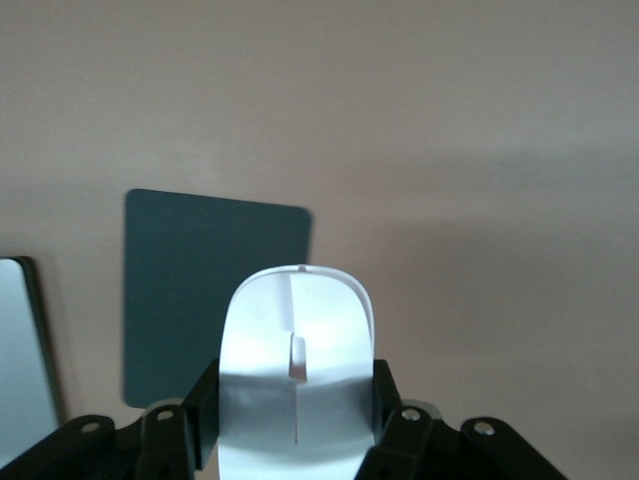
Q1. Checking: how far is point [231, 34] from my camera right now in inches? Just the number.
A1. 11.9

Q2. Please identify which of point [264, 122] and point [290, 444] is nearest the camera.
A2. point [290, 444]

Q3. What is the Euclidean distance between point [231, 34] and point [290, 444] in inches? Just the number.
A3. 11.6

Q4. What's the distance from my viewpoint to point [63, 457] in inches? Just the number.
A4. 3.7

Q5. For this photo, is point [338, 338] or point [215, 24] closer to the camera?
A5. point [338, 338]

